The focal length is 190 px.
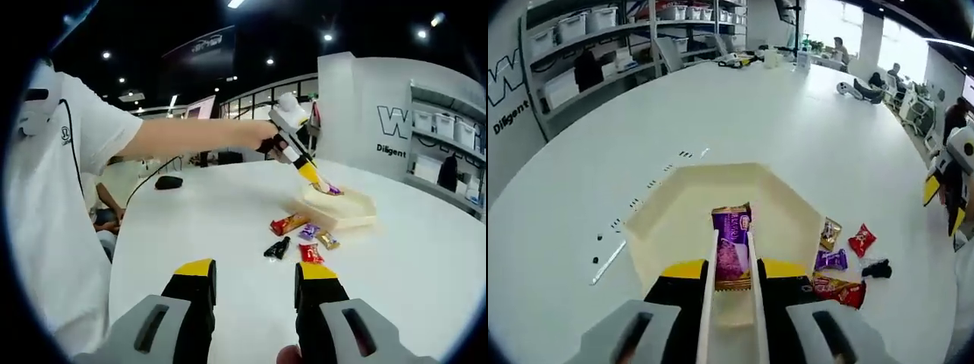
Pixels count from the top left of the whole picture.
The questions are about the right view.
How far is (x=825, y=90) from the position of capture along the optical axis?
2.121ft

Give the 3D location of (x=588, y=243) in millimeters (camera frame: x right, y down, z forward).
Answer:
(-196, 86, 187)

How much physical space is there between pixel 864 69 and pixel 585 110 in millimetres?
6245

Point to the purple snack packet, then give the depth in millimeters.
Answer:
(732, 247), 132 millimeters

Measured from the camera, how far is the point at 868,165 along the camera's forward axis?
29.7 cm

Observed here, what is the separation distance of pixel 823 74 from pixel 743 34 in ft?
12.327

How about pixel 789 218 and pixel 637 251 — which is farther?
pixel 789 218

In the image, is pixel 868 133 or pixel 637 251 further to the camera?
pixel 868 133

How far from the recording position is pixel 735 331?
0.422ft

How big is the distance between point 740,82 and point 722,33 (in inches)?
143.44

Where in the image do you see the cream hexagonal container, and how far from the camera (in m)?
(793, 209), 0.210 m

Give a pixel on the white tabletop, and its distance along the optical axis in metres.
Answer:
(816, 134), 0.371 metres

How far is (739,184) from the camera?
9.80 inches

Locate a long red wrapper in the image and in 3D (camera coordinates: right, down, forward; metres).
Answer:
(839, 290), at (0.109, 0.110, 0.139)

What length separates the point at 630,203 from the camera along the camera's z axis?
9.36 inches

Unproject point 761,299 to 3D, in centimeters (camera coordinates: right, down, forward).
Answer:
(1.3, 5.1, 6.8)

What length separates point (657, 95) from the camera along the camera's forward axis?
58.0 cm

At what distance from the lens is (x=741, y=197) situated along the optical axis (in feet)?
0.783

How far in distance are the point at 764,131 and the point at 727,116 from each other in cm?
10.5

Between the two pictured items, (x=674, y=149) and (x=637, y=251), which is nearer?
(x=637, y=251)

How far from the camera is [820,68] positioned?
1126 millimetres
